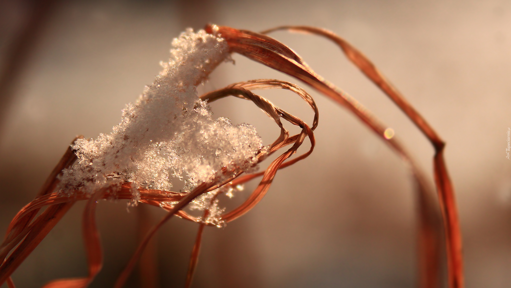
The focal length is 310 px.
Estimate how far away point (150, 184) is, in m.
0.060
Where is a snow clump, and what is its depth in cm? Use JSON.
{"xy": [167, 131], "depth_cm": 5.8}
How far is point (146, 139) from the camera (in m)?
0.058
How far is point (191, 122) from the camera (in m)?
0.060
